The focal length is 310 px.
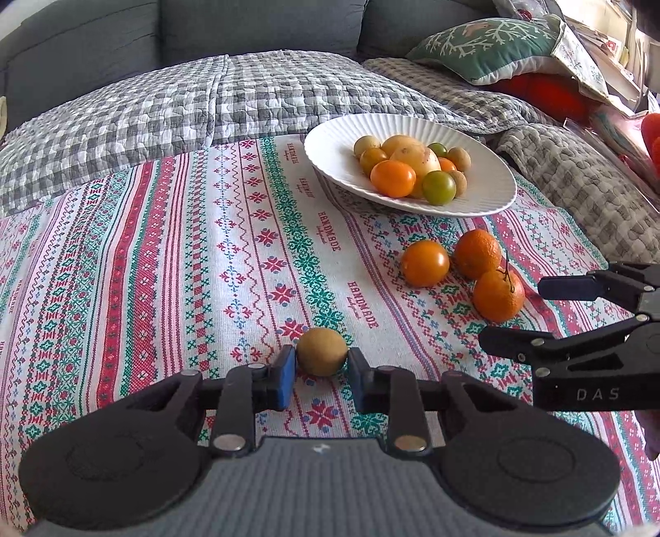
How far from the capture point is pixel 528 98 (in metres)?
0.448

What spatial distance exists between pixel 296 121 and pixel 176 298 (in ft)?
0.888

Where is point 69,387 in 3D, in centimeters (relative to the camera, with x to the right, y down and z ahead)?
(-16.4, 6.8, 14.2)

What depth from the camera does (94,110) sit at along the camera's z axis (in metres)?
0.330

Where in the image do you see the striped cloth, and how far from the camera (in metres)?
(164,269), 0.207 metres

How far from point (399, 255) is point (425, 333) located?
69 millimetres

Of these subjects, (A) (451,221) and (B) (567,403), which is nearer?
(B) (567,403)

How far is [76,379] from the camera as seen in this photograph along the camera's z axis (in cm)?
14.7

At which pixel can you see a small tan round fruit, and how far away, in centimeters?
(322, 351), 15.0 centimeters

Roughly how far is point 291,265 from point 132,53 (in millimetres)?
855

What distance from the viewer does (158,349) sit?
16.7 centimetres

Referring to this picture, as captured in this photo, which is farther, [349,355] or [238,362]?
[238,362]

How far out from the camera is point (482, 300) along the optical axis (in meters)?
0.188

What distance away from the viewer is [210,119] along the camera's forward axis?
0.318m

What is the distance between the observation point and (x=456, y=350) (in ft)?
0.582

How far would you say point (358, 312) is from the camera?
0.198 m

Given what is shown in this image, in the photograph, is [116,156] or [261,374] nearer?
[261,374]

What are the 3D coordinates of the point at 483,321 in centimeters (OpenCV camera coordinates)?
(11.5, 2.8, 19.4)

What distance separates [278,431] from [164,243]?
6.80 inches

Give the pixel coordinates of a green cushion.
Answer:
(487, 45)
